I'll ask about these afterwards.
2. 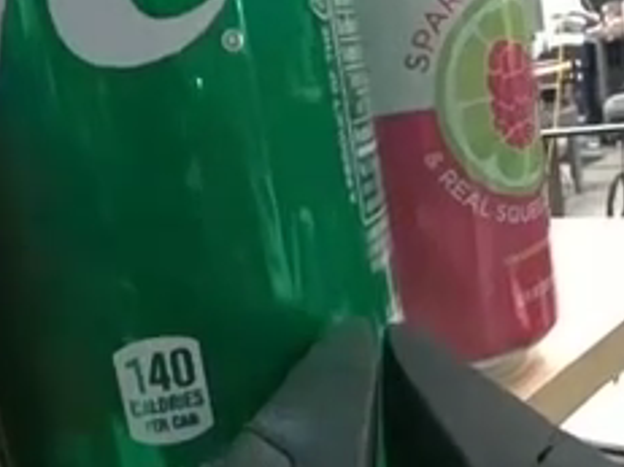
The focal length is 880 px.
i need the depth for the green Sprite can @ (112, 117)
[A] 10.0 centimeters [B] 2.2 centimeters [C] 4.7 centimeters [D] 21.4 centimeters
[A]

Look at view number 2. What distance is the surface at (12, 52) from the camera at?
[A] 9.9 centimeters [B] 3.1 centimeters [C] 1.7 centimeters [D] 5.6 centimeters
[A]

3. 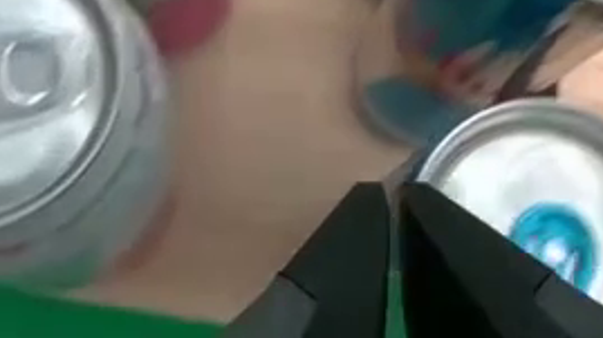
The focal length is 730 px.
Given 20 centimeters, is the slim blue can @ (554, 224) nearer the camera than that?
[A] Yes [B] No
[A]

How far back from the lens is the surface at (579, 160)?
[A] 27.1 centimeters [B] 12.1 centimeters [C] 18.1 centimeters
[B]

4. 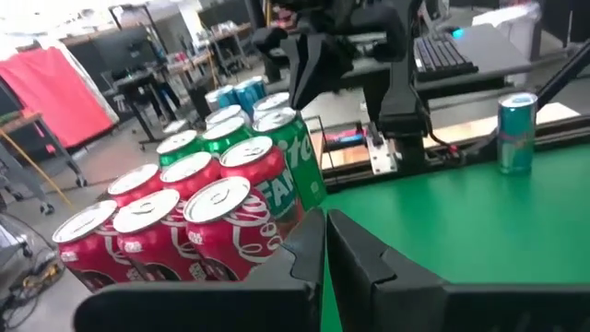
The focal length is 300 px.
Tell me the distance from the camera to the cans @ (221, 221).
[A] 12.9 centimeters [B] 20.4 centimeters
[B]

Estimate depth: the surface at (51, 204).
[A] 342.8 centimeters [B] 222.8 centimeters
[A]

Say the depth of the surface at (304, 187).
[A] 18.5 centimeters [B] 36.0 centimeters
[B]

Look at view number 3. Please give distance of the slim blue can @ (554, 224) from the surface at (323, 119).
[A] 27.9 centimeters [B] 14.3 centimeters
[B]

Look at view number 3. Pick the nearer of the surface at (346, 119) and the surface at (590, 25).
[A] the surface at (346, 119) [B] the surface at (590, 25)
[B]

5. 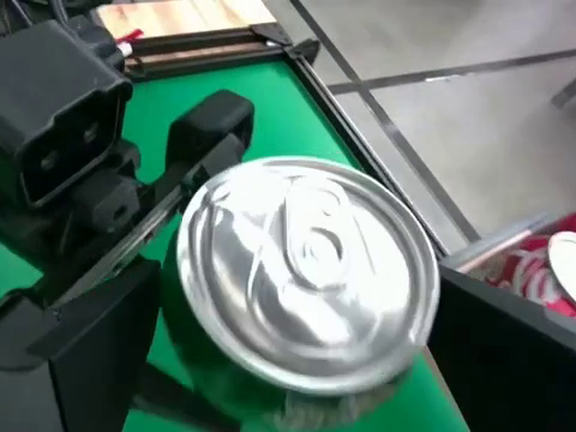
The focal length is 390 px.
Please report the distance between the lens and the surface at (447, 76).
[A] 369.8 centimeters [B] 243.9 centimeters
[B]

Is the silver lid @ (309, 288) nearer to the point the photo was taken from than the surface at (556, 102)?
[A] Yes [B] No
[A]

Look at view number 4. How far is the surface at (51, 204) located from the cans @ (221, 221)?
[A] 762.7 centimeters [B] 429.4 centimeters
[B]

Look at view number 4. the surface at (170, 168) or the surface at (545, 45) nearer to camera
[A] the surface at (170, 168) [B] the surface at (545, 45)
[A]

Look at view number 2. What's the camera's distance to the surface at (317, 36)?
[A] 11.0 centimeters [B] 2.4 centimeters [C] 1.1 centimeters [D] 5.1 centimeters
[A]

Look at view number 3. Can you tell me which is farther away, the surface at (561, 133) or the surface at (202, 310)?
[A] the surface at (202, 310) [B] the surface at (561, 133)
[A]

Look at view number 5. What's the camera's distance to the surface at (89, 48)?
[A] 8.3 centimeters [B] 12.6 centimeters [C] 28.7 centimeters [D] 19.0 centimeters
[B]

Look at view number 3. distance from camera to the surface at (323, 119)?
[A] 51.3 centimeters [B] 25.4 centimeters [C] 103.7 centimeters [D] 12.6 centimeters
[B]

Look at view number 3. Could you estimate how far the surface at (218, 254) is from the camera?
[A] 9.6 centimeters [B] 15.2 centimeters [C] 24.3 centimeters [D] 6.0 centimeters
[C]

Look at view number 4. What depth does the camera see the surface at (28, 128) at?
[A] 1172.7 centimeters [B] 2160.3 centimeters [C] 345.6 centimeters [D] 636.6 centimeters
[C]

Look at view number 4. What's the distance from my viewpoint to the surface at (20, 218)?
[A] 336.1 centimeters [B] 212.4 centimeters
[A]

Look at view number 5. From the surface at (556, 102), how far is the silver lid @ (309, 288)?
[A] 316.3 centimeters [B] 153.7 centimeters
[A]

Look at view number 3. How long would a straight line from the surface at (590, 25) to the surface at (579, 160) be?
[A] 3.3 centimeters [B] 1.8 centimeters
[A]

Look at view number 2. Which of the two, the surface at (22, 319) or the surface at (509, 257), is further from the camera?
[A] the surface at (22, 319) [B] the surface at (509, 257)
[B]

